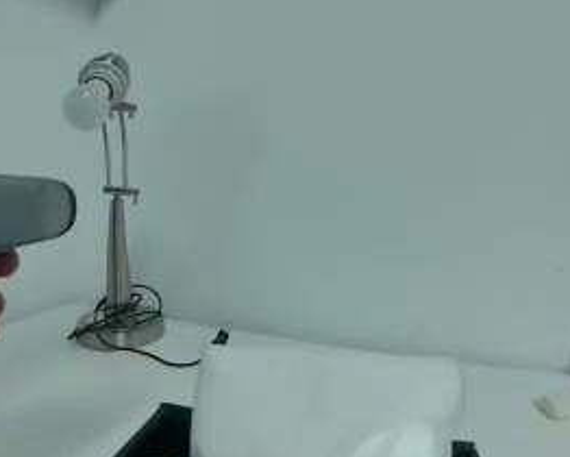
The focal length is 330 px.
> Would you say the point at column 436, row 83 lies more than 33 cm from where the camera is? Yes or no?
Yes.
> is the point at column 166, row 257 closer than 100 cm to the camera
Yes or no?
Yes.
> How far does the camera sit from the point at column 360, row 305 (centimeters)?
53.7 cm.
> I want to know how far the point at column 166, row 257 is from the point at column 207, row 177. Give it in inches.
7.3 in.
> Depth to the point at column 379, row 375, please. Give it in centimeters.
8.4 cm.
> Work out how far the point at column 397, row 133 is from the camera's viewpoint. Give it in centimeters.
51.8 cm.
